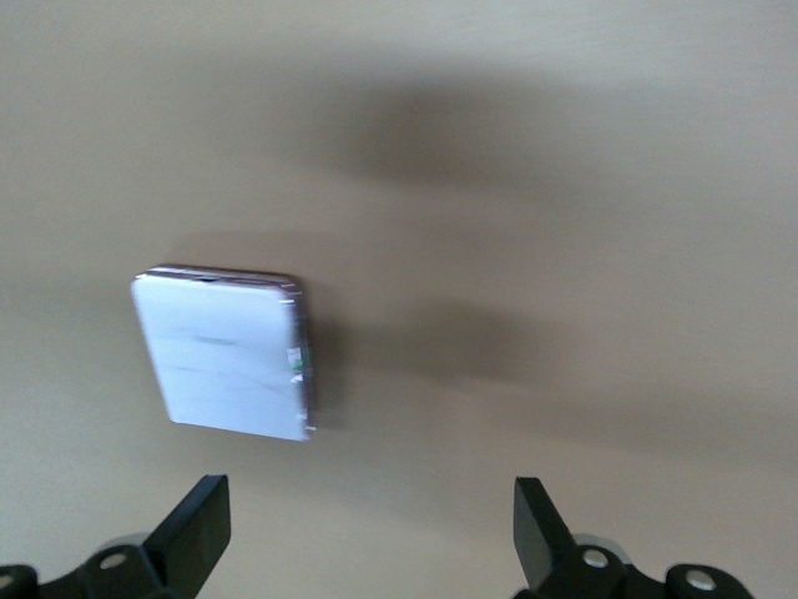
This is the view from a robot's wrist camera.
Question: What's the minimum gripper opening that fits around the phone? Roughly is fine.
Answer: 8 centimetres

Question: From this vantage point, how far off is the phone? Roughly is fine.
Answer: 21 centimetres

